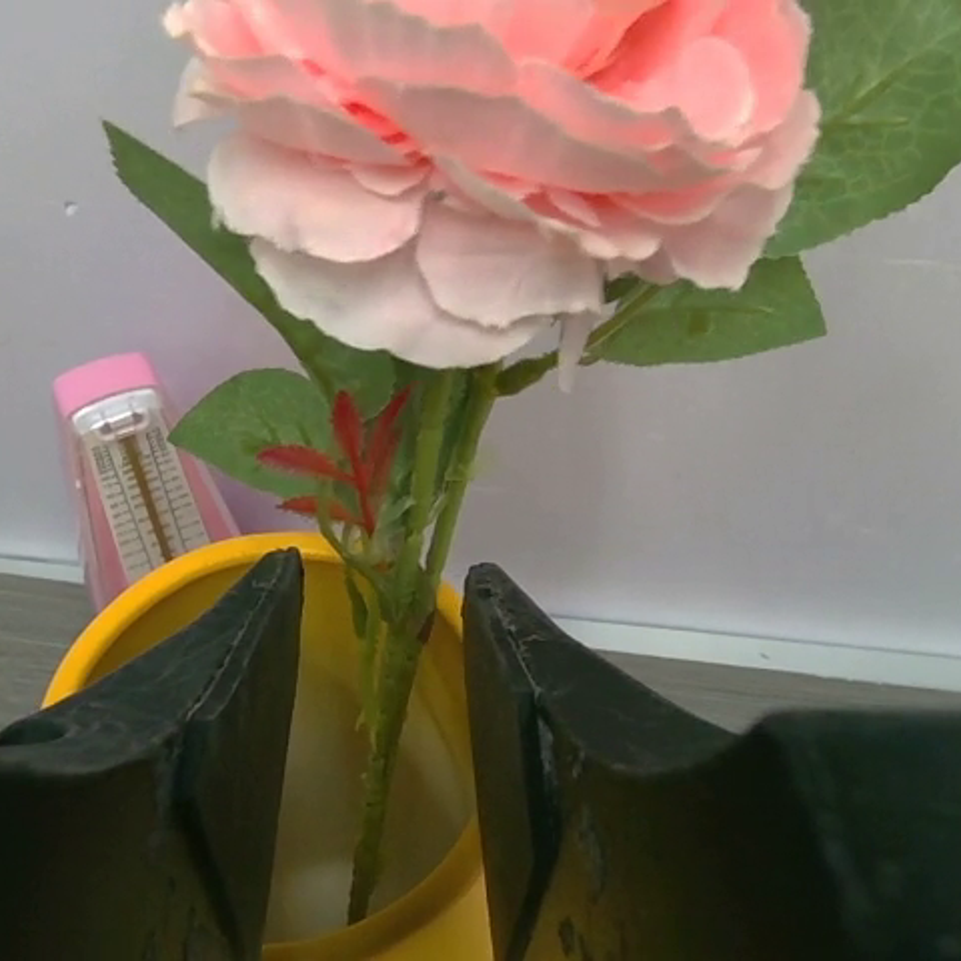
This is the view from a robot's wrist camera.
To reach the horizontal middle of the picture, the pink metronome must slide right.
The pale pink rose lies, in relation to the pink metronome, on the right side of it in the image.
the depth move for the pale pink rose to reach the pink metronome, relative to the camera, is farther
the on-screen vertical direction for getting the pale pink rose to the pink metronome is down
